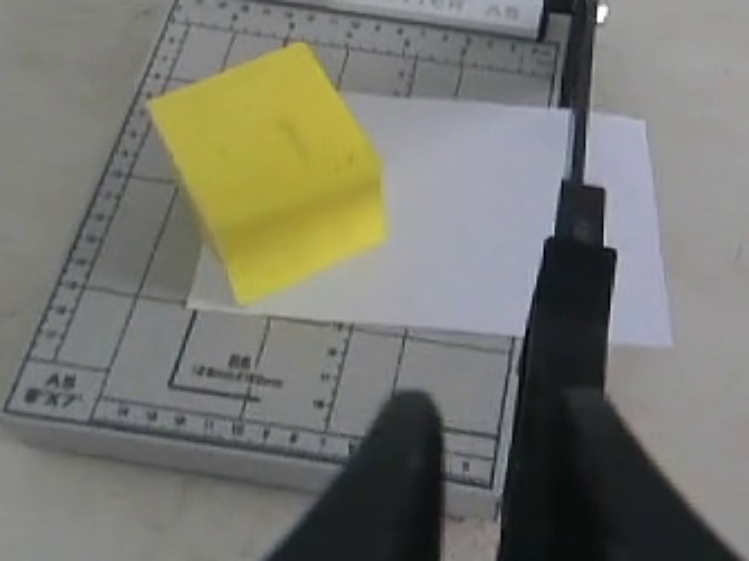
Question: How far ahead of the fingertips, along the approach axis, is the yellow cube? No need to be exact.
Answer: 25 centimetres.

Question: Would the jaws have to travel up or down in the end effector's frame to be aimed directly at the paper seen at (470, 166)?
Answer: Move down.

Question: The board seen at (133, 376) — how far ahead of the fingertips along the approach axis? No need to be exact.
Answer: 24 centimetres.

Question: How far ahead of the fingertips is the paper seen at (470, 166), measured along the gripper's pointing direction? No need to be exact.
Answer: 32 centimetres.

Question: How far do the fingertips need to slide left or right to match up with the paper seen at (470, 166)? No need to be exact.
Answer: 1 centimetre to the left.

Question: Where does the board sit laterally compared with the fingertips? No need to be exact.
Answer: 13 centimetres to the left.

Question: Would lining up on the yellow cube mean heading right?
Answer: No.

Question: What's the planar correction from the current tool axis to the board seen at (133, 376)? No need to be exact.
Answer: Go 13 centimetres to the left and 13 centimetres down.

